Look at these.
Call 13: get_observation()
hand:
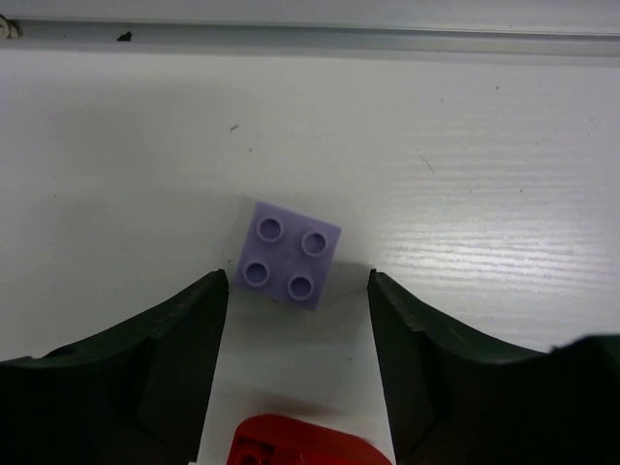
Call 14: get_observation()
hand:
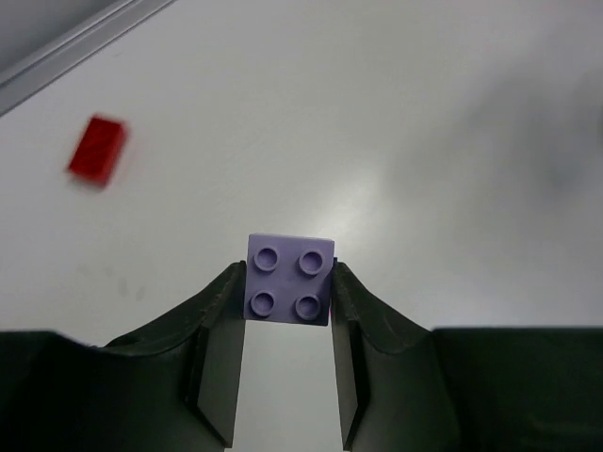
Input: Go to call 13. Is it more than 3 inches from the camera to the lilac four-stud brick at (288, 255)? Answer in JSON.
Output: {"value": true}
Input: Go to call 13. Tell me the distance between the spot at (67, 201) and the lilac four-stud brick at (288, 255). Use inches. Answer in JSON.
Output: {"value_in": 3.6}
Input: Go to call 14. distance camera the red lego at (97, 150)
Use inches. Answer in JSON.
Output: {"value_in": 14.0}
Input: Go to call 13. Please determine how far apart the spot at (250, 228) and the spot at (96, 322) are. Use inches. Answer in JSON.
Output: {"value_in": 3.1}
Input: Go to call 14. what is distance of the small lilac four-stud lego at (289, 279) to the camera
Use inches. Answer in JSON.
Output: {"value_in": 5.3}
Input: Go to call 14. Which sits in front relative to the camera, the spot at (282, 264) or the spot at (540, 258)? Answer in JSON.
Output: {"value": "spot at (282, 264)"}
